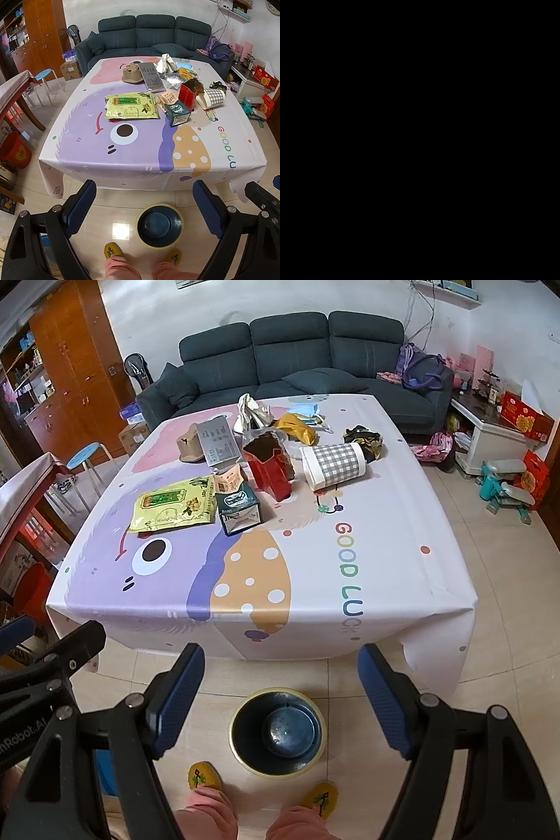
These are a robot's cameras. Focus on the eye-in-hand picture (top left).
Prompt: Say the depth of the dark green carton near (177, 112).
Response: 31.1 centimetres

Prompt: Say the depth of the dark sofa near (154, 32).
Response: 145.6 centimetres

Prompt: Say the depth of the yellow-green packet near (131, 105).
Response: 34.2 centimetres

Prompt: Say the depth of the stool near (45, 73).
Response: 120.9 centimetres

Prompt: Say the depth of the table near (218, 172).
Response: 26.4 centimetres

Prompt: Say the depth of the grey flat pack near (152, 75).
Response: 41.0 centimetres

